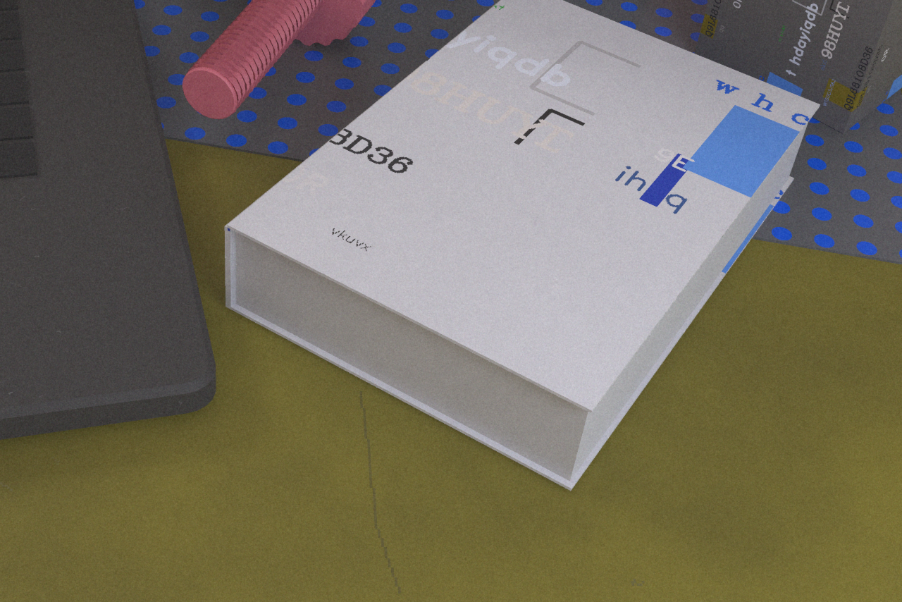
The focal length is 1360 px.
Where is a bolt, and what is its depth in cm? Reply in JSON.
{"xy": [263, 47], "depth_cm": 45.5}
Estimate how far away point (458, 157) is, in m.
0.416
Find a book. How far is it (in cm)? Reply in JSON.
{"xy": [521, 226], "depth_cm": 39.6}
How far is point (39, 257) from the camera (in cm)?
39.5
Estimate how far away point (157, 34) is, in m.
0.504
